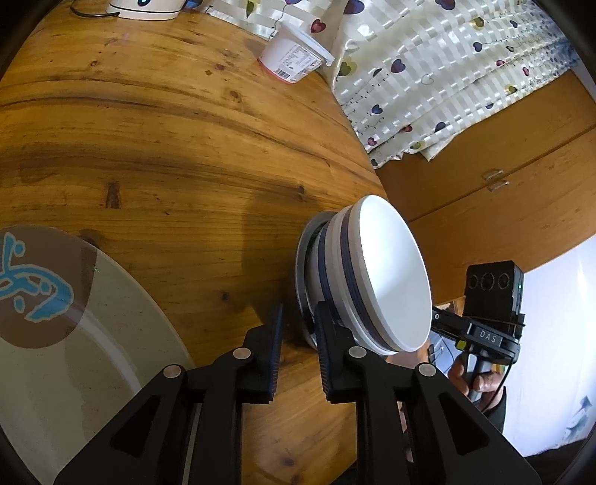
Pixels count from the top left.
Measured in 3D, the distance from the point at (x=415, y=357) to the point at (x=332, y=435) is 21cm.
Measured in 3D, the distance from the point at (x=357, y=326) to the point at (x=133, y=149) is 18cm.
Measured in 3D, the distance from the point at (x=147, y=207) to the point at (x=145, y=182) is 2cm.
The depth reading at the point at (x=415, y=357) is 29cm.
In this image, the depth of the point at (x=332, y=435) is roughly 15cm.
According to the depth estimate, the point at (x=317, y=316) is 11cm from the camera.
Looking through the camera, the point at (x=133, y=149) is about 12cm away.
